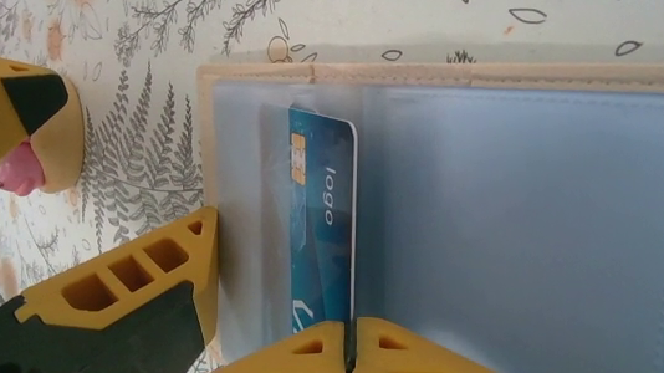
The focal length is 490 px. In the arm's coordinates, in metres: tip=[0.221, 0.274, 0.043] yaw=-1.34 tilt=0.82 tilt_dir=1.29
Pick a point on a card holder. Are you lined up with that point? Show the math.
Card holder: pixel (534, 244)
Where the gripper would land, going straight down: (432, 306)
Error right in the image: about 0.024 m
Error up in the image: about 0.019 m
Image right, in the arm's axes = (cos(yaw), sin(yaw)) = (cos(-1.34), sin(-1.34)) = (0.229, -0.973)
Image up, in the arm's axes = (-sin(yaw), cos(yaw)) = (0.973, 0.229)
Move = error right * image right + error up * image up = 0.024 * (0.229, -0.973) + 0.019 * (0.973, 0.229) = (0.024, -0.019) m
Goal = tip + move = (0.221, 0.274) + (0.024, -0.019) = (0.245, 0.255) m
Distance to move = sqrt(0.024^2 + (-0.019)^2) = 0.031 m
Lined up (within 0.02 m)? 0.031 >= 0.02, so no
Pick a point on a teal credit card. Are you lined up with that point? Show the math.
Teal credit card: pixel (322, 208)
Where the gripper would land, going straight down: (432, 306)
Error right in the image: about -0.014 m
Error up in the image: about 0.024 m
Image right, in the arm's axes = (cos(yaw), sin(yaw)) = (cos(-1.34), sin(-1.34)) = (0.229, -0.973)
Image up, in the arm's axes = (-sin(yaw), cos(yaw)) = (0.973, 0.229)
Move = error right * image right + error up * image up = -0.014 * (0.229, -0.973) + 0.024 * (0.973, 0.229) = (0.020, 0.019) m
Goal = tip + move = (0.221, 0.274) + (0.020, 0.019) = (0.241, 0.293) m
Distance to move = sqrt(0.020^2 + 0.019^2) = 0.028 m
Lined up (within 0.02 m)? 0.028 >= 0.02, so no
